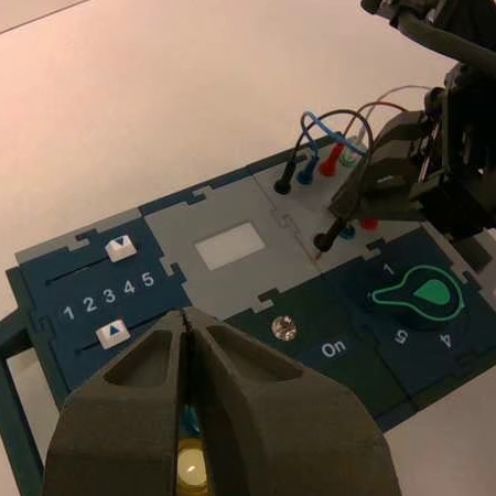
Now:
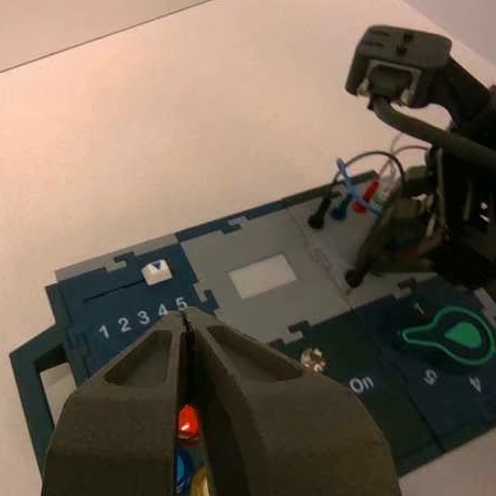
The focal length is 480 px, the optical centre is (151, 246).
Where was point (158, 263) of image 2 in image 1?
[121, 239]
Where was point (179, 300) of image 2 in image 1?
[145, 275]
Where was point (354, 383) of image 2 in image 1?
[326, 348]
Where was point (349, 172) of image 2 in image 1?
[313, 135]
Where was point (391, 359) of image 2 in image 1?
[362, 322]
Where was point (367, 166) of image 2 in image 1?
[332, 126]
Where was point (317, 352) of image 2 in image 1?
[288, 319]
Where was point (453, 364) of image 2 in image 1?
[423, 322]
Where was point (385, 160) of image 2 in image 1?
[350, 119]
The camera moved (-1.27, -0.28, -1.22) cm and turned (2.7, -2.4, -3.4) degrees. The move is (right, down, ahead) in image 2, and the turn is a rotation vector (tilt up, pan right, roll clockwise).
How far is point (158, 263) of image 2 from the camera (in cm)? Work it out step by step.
Match in image 1: (121, 239)
Lens distortion: small
With the camera's turn undone = (121, 239) rotated by (-2.7, 2.4, 3.4) degrees = (141, 260)
Disparity in x = 141 − 158 = -17 px
Pixels from centre = 141 − 151 = -10 px
Depth = (focal length × move right − pixels from centre × move ahead) / disparity = (480 × (-1.27) − (-10) × (-1.22)) / (-17) = (-609.6 − 12.2) / (-17) = -621.8 / (-17) = 36.6 cm
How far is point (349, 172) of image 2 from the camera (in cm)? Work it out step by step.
Match in image 1: (313, 135)
Lens distortion: small
With the camera's turn undone = (313, 135) rotated by (-2.7, 2.4, 3.4) degrees = (340, 167)
Disparity in x = 340 − 349 = -9 px, too small to triangulate
Estimated depth ≈ 54.4 cm
